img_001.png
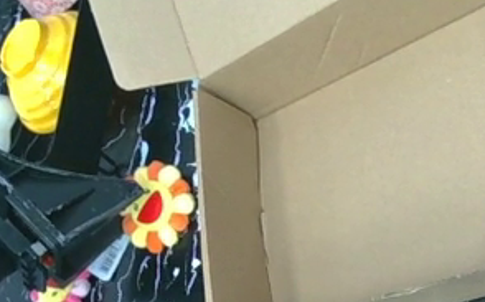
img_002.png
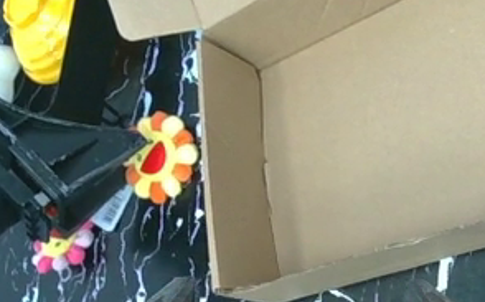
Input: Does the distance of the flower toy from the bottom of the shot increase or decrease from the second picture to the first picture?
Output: decrease
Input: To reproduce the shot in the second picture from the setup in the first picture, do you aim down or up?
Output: down
